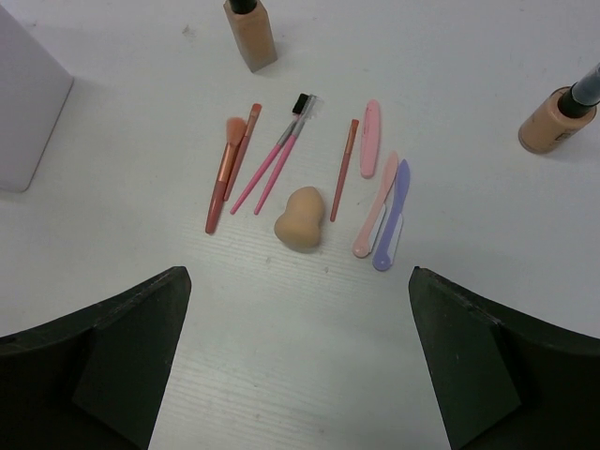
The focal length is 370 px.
Input: By how much, and which way, is the square tan bottle at (247, 14) off to the side of the gripper, in centimeters?
Output: Left by 4.5 centimeters
Input: Along the approach direction, how far is the square tan bottle at (247, 14) past the fingertips, in centimeters?
Output: 26.4 centimeters
